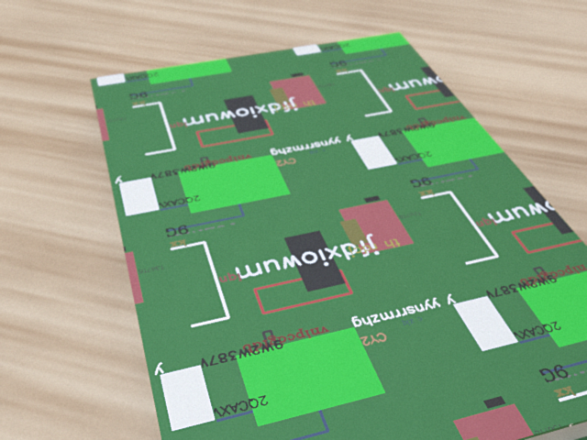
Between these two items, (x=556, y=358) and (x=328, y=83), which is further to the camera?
(x=328, y=83)

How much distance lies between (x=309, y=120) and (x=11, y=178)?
0.335 ft

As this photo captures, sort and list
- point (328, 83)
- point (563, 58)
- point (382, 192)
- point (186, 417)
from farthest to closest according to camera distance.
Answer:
point (563, 58) > point (328, 83) > point (382, 192) > point (186, 417)

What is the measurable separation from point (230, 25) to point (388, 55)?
0.272ft

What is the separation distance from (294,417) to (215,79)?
148 mm

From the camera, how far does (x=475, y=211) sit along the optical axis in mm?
221

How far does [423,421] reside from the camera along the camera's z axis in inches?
6.58

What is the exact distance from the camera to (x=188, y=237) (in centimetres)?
21.2

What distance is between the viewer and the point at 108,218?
238 mm

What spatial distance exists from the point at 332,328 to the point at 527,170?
10.8cm

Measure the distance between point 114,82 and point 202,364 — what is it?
0.14 meters

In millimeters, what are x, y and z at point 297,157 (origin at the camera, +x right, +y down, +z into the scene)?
(1, -20, 241)

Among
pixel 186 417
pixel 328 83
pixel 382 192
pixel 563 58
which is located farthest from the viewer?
pixel 563 58

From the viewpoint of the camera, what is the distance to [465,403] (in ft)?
0.56

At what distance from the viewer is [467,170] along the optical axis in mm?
236

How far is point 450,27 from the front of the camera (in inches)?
13.17

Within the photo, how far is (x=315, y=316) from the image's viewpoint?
190 mm

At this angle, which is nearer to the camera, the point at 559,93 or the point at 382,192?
the point at 382,192

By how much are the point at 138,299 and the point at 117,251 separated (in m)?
0.04

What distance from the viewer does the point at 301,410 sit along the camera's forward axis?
16.9 centimetres

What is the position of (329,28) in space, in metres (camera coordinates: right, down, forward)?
(0.016, -0.084, 0.334)

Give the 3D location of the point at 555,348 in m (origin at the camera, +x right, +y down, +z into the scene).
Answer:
(0.063, 0.031, 0.182)

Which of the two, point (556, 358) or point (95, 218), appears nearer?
point (556, 358)
